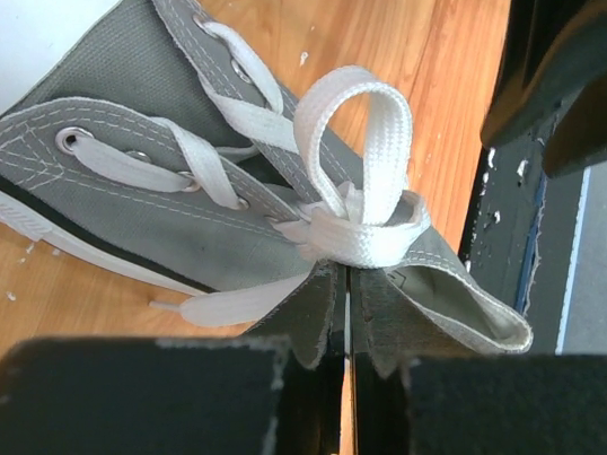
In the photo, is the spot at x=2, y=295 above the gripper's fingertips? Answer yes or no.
No.
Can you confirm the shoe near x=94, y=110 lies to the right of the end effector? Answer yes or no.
no
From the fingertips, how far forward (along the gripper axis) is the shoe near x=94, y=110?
The axial distance from the jaws to the shoe near x=94, y=110 is 0.017 meters.
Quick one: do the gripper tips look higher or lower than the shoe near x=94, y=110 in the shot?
The gripper tips are lower in the shot.
